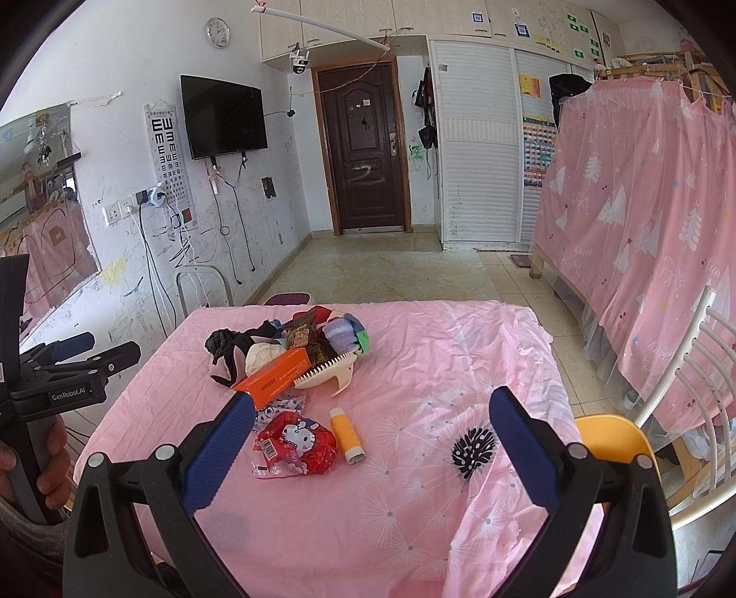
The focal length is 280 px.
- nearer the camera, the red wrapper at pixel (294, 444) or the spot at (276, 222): The red wrapper at pixel (294, 444)
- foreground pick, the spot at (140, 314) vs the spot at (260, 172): The spot at (140, 314)
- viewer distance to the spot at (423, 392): 10.6 inches
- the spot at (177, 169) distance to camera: 42.8 inches
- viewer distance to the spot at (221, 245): 62.0 inches
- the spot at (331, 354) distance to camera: 12.5 inches
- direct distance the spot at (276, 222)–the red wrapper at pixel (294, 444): 96.1 inches
